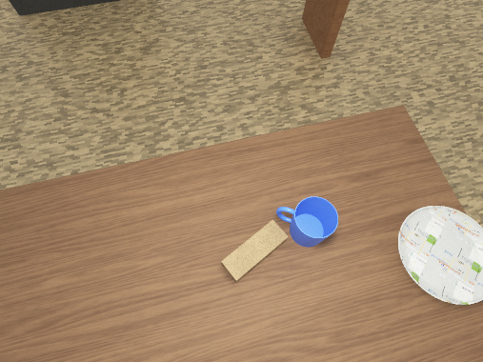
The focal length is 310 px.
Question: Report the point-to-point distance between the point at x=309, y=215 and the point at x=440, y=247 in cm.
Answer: around 29 cm

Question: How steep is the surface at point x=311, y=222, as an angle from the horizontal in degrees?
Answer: around 1°

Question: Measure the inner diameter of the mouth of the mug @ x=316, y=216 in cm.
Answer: around 8 cm

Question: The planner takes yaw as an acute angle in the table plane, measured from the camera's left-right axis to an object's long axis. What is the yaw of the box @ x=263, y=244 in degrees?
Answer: around 39°

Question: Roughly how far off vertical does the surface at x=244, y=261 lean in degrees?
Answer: around 90°

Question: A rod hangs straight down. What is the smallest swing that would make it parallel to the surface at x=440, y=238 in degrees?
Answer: around 90°

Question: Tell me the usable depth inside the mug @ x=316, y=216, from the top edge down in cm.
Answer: around 9 cm

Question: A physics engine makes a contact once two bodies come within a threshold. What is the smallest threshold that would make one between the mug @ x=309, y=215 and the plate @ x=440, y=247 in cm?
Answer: around 15 cm

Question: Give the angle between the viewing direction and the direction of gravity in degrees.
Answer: around 25°

